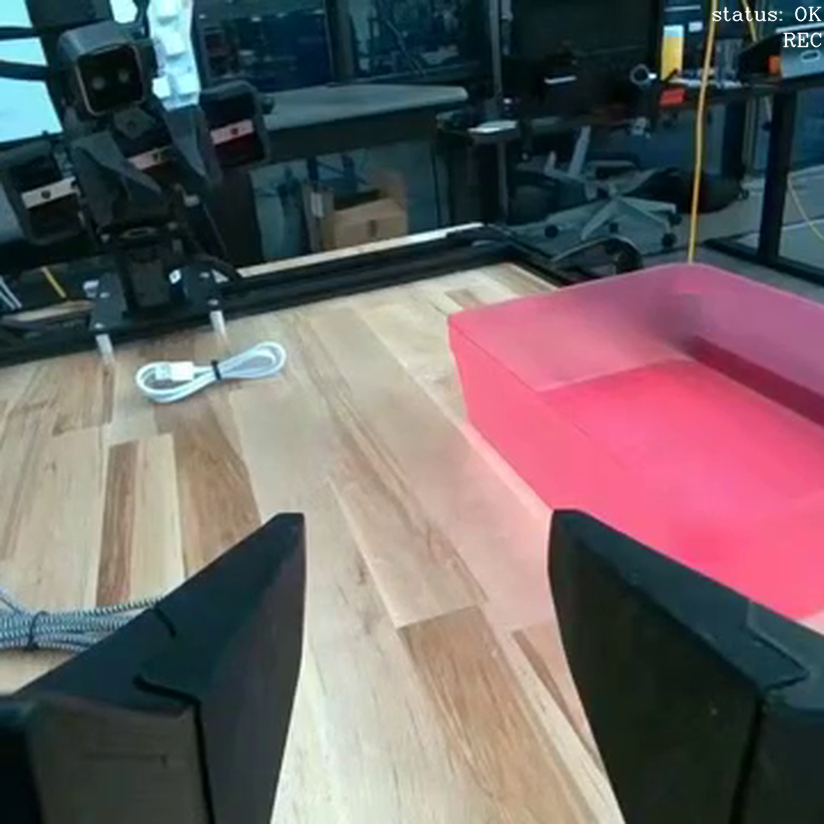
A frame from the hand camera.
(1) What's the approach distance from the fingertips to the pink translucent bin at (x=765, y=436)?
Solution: I'd say 302 mm.
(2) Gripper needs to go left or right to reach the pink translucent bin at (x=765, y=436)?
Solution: My answer: right.
